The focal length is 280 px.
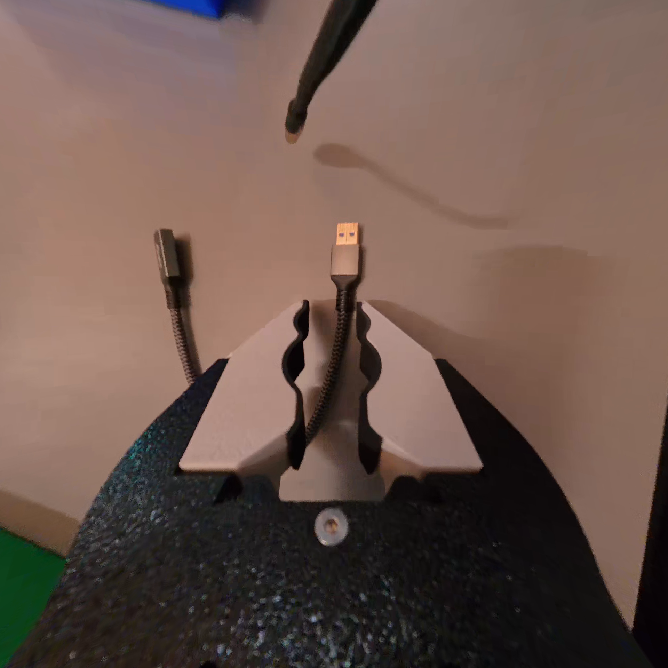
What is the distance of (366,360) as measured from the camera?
0.101 m

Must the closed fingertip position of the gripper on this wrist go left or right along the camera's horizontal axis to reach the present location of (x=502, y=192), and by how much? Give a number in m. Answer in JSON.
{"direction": "right", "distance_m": 0.086}

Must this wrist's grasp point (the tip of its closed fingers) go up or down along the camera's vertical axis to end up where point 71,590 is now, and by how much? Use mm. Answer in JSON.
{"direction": "down", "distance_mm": 56}

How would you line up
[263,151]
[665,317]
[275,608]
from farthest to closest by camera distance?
[263,151], [665,317], [275,608]

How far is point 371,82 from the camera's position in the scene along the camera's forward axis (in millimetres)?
157

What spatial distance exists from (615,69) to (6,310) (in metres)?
0.397

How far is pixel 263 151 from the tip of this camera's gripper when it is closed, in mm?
106

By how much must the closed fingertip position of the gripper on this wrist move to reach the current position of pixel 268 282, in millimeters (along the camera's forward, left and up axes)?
(15, 39, 16)

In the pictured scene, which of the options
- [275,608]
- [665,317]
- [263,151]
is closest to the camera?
[275,608]

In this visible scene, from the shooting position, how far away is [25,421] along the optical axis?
201 mm

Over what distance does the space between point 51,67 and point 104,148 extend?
0.260 feet

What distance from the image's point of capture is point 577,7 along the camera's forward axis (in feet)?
0.450

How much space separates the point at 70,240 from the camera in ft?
0.642

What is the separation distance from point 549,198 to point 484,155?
0.039 metres

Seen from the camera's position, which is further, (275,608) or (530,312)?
(530,312)

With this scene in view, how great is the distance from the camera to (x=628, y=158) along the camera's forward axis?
0.132 m

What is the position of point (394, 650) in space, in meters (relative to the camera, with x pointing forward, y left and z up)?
(0.038, -0.008, -0.043)

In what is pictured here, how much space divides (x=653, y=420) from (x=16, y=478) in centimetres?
38.9

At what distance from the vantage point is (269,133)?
0.168 m

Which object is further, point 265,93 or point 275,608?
point 265,93

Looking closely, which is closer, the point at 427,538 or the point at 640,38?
the point at 427,538

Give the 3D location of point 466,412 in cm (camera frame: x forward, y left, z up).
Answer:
(7.7, -3.7, -2.1)

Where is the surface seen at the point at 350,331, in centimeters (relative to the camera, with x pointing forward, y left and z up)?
(15.8, -0.9, 0.1)

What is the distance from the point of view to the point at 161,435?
70 mm

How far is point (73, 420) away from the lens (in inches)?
7.61

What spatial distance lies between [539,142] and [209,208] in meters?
0.185

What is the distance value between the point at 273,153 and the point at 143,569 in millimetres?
191
